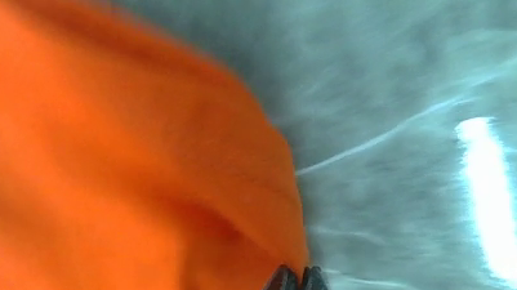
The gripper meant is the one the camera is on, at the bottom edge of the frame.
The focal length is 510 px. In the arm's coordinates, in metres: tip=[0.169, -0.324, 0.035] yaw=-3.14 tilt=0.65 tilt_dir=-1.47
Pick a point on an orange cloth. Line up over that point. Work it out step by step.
Orange cloth: pixel (107, 203)
Spot straight below the gripper: (310, 254)
Offset right in the picture ≈ -0.069 m
Offset up in the picture ≈ 0.016 m
Picture right, in the arm's axes = (cos(yaw), sin(yaw)) = (cos(-3.14), sin(-3.14)) = (-1.000, -0.002)
Picture up, in the arm's axes = (-sin(yaw), cos(yaw)) = (0.002, -1.000)
Move = offset right * picture right + offset up * picture up = -0.069 * (-1.000, -0.002) + 0.016 * (0.002, -1.000) = (0.069, -0.016) m
New position = tip + move = (0.169, -0.324) + (0.069, -0.016) = (0.238, -0.340) m
Length of the move = sqrt(0.069^2 + (-0.016)^2) = 0.071 m
Already lined up (within 0.02 m)? 0.071 >= 0.02, so no
